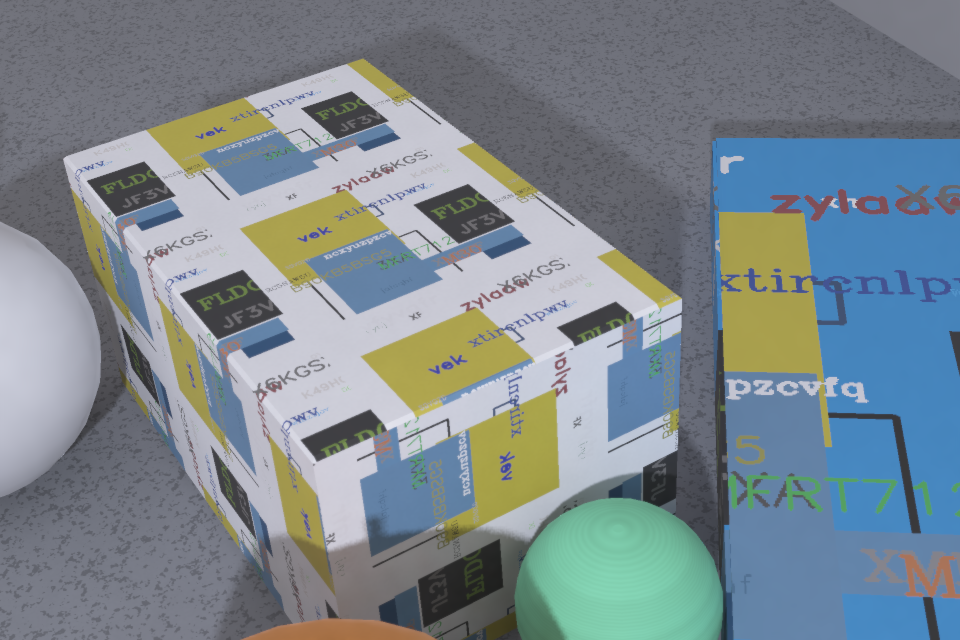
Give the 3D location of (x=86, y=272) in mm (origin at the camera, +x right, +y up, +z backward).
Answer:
(-113, 14, -418)

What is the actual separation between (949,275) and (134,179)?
19.4cm

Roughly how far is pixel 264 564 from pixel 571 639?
0.253 feet

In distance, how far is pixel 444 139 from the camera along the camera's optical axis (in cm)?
33.1

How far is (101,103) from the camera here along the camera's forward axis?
0.500 m

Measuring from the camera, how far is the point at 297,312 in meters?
0.281

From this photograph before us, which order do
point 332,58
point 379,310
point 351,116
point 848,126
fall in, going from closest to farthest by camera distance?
1. point 379,310
2. point 351,116
3. point 848,126
4. point 332,58

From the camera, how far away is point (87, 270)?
0.419 meters

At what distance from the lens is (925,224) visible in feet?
1.223

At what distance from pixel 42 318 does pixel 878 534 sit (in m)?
0.180

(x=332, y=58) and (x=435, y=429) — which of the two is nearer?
(x=435, y=429)

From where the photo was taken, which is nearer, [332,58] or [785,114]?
[785,114]

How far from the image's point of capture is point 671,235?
416mm

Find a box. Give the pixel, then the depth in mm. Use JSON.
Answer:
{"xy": [376, 346], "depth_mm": 271}

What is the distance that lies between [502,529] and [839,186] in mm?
159

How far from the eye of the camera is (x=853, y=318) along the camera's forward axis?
13.51 inches

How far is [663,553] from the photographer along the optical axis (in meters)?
0.266

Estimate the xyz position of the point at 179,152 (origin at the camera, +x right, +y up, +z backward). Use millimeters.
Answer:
(-69, 38, -333)
